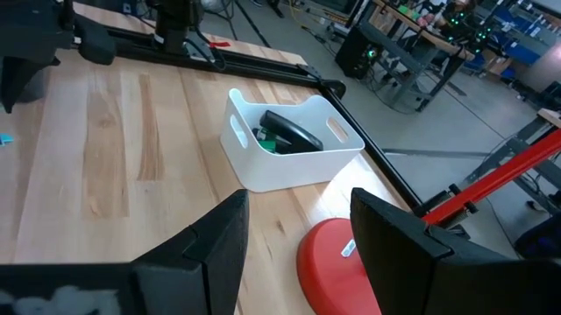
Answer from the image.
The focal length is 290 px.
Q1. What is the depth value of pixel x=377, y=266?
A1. 9.4 centimetres.

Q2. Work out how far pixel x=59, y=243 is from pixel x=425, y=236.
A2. 30.5 centimetres.

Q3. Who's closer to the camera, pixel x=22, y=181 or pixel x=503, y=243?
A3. Pixel x=22, y=181.

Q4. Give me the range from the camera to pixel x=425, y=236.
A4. 7.1 centimetres.

